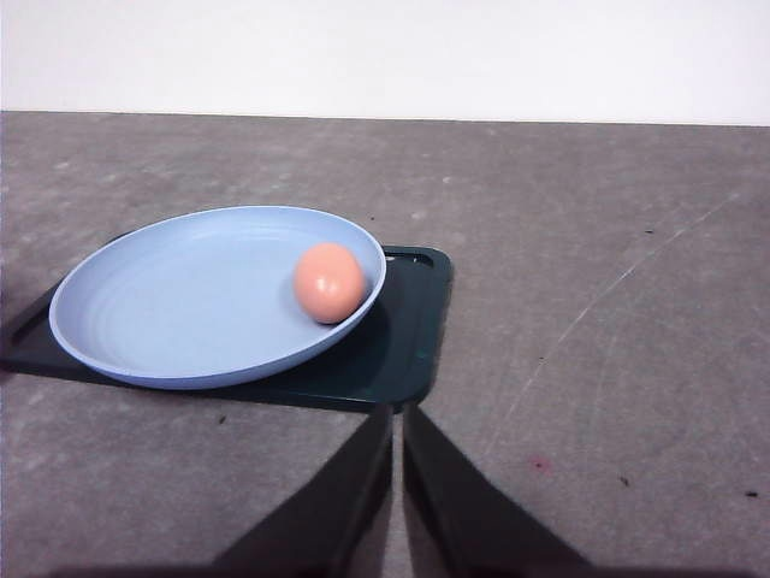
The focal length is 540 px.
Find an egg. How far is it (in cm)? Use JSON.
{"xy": [330, 285], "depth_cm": 31.6}
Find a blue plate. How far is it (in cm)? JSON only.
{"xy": [185, 304], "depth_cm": 36.1}
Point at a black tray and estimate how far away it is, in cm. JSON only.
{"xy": [383, 364], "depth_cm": 31.2}
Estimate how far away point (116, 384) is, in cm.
30.8
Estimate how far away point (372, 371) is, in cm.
30.7
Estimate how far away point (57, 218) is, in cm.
49.4
